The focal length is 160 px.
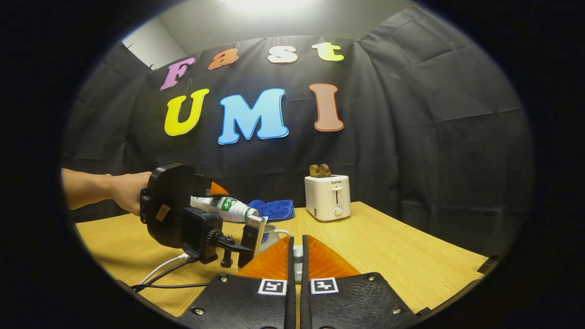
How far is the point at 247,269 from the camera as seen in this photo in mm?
74

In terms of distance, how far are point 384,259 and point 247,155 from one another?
2.323 ft

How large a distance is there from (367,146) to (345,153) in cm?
12.0

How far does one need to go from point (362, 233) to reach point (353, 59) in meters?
1.118

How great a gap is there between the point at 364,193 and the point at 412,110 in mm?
517

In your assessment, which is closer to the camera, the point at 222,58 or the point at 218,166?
the point at 218,166

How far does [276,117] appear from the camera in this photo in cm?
75.1

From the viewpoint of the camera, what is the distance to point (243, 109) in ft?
2.478

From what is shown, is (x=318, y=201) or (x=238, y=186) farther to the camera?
(x=238, y=186)

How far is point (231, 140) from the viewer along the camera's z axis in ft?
2.430

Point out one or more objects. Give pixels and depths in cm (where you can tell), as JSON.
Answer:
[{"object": "blue cloth", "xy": [272, 209], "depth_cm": 59.7}, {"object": "teapot lid", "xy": [297, 255]}, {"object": "white toaster", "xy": [328, 196], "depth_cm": 49.3}, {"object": "wooden table", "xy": [410, 264]}]

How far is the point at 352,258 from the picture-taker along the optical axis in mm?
245

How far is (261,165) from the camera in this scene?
0.741m

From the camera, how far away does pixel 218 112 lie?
753mm

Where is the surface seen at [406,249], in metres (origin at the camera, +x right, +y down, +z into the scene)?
(0.237, 0.196, 0.215)

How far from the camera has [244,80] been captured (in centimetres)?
78.3

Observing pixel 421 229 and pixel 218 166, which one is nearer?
pixel 421 229

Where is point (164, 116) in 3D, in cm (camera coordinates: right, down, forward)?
(-83.0, -36.5, 72.1)
